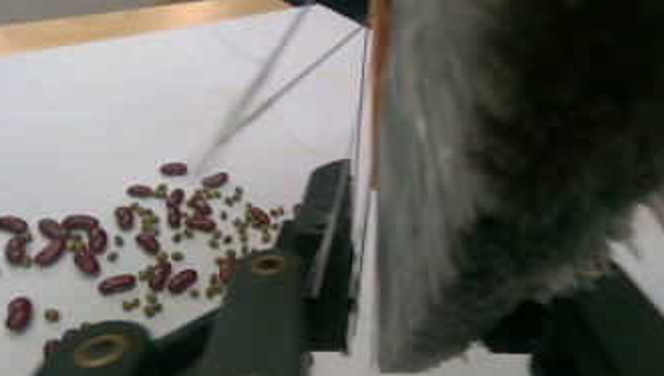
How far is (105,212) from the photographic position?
9.89 inches

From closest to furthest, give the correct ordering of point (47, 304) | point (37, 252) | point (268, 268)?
1. point (268, 268)
2. point (47, 304)
3. point (37, 252)

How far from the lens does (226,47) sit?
0.441 m

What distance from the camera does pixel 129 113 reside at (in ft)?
1.074

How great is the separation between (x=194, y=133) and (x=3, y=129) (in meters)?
0.115

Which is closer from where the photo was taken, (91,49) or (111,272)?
(111,272)

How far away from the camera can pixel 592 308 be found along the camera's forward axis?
0.203 ft

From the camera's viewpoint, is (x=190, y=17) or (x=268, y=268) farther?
(x=190, y=17)

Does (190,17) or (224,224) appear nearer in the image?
(224,224)

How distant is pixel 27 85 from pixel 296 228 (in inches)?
13.07

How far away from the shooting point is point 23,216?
9.41 inches

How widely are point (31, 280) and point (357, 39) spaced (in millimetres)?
419

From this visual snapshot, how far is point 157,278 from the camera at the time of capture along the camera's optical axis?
21.9cm

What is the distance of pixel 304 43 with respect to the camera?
48.4 centimetres

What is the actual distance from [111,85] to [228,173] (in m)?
0.138

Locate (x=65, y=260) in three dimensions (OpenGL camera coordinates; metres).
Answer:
(-0.132, -0.036, -0.223)

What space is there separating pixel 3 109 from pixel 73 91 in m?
0.046

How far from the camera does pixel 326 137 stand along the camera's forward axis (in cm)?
34.7

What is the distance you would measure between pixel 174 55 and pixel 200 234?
22.8 centimetres

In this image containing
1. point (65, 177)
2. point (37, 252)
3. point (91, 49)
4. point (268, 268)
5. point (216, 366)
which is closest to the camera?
point (216, 366)

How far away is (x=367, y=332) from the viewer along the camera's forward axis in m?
0.219

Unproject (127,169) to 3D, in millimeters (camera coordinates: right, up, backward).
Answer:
(-128, 11, -281)

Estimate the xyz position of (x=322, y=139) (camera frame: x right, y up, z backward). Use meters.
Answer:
(-0.007, 0.038, -0.345)
